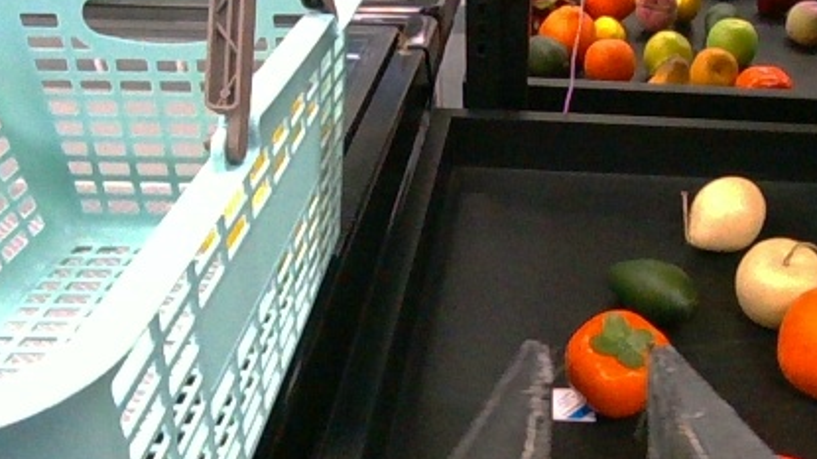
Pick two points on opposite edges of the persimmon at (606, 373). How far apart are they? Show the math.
Actual size ~ 8.3 cm
Edge pixels: (594, 409), (629, 312)
Apparent size = sqrt((629 - 594)**2 + (409 - 312)**2) = 103 px
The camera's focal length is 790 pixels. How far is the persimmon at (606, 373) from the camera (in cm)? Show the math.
Depth = focal length * actual size / apparent size = 790 * 8.3 / 103 = 63.7 cm
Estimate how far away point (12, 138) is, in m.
0.518
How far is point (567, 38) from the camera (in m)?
1.234
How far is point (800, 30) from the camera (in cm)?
138.8
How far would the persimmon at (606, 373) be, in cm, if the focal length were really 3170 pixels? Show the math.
Depth = focal length * actual size / apparent size = 3170 * 8.3 / 103 = 255.4 cm
